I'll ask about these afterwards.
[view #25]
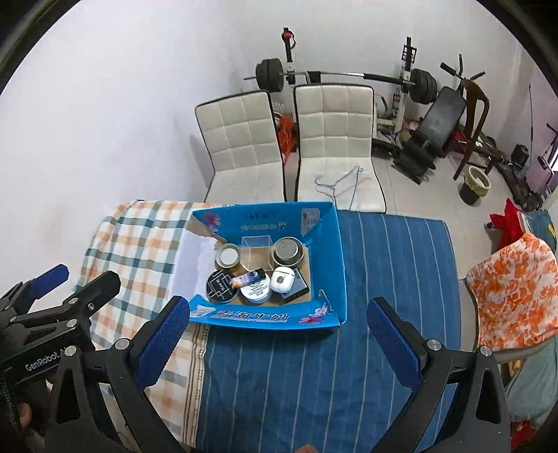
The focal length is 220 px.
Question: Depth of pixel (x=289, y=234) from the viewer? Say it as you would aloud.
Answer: Four hundred ninety millimetres.

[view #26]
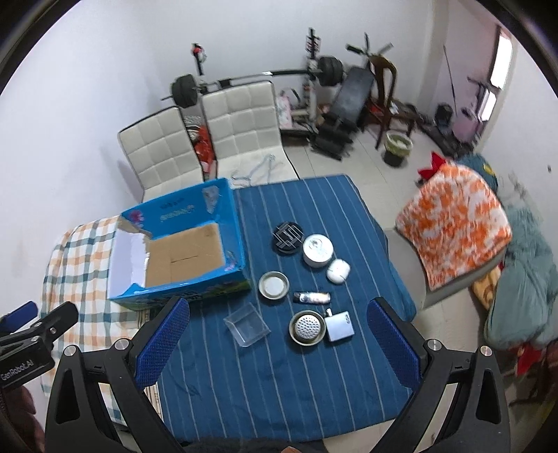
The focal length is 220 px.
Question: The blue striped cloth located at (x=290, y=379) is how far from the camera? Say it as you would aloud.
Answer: Three hundred fifty-four millimetres.

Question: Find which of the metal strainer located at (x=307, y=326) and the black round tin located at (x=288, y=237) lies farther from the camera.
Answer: The black round tin.

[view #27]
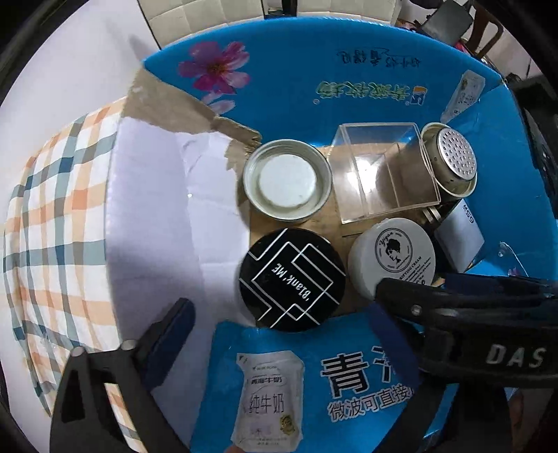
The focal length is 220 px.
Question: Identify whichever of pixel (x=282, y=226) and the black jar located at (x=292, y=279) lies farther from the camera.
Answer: Pixel (x=282, y=226).

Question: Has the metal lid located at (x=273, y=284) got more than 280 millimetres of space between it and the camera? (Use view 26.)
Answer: Yes.

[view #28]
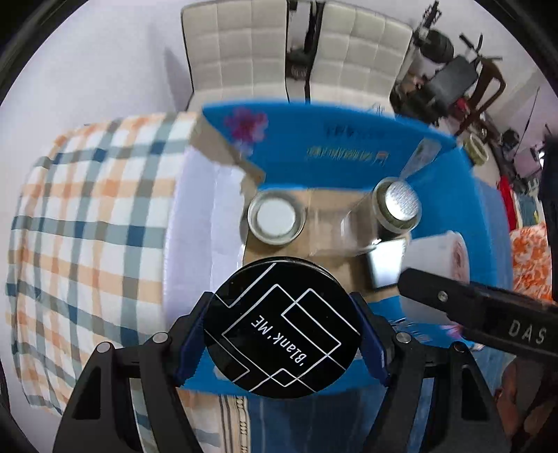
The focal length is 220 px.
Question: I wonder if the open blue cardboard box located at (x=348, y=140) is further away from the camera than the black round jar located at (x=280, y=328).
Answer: Yes.

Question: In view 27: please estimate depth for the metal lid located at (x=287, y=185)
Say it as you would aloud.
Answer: One hundred forty-nine millimetres.

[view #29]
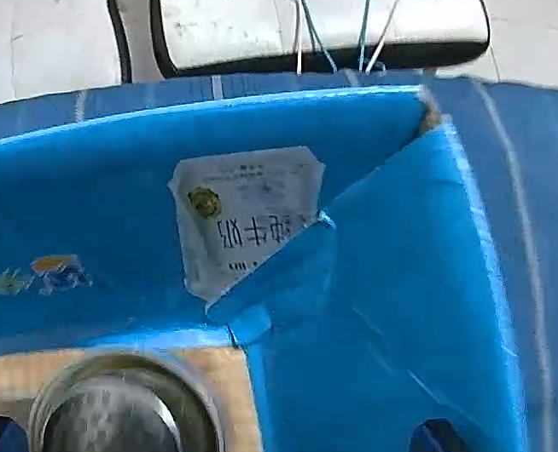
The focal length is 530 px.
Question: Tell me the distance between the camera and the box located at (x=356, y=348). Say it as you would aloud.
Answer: One hundred forty-seven millimetres.

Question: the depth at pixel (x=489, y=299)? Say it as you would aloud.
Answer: One hundred six millimetres.

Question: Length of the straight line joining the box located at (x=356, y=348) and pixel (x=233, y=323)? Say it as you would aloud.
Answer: Sixty-four millimetres.

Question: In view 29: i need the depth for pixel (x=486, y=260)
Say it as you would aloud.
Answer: One hundred eight millimetres.

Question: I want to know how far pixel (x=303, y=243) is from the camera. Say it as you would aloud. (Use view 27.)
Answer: One hundred forty millimetres.

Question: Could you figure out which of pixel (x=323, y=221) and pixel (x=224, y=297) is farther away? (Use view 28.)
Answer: Pixel (x=323, y=221).

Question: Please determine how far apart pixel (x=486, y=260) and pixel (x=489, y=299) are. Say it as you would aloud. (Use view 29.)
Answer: Nine millimetres.

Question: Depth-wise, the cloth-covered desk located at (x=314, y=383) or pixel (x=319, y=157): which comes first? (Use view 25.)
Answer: The cloth-covered desk located at (x=314, y=383).

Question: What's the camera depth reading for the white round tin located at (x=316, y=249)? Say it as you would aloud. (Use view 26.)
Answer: Four hundred sixty-two millimetres.

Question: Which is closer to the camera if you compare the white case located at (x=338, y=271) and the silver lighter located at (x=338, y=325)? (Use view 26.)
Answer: The silver lighter.

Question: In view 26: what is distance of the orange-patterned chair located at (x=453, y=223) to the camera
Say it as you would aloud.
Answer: Five hundred fifty-three millimetres.

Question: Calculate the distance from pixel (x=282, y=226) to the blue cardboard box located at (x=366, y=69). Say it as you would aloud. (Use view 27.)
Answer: One hundred forty-one millimetres.

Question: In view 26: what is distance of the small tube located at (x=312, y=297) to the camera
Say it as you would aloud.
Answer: Four hundred thirty-three millimetres.

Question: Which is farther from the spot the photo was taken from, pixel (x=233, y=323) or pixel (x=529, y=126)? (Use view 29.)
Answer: Pixel (x=529, y=126).

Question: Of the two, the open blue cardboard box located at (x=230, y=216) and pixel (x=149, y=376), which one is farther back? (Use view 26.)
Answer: The open blue cardboard box located at (x=230, y=216).

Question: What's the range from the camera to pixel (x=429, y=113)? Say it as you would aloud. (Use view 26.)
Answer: Two thousand thirty-four millimetres.

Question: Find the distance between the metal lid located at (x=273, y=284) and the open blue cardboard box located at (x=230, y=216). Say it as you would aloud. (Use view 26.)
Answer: One hundred seventy-four millimetres.

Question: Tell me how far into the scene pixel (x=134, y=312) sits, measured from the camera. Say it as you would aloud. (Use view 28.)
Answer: Two hundred seventeen millimetres.

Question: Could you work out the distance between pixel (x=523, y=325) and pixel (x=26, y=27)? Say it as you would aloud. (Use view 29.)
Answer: Six hundred fifty-five millimetres.

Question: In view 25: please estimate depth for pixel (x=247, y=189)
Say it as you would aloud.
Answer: One thousand fifty-eight millimetres.

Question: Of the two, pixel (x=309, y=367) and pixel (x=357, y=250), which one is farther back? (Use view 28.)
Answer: Pixel (x=357, y=250).

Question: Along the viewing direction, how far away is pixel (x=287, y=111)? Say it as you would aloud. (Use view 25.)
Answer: One thousand seven hundred four millimetres.

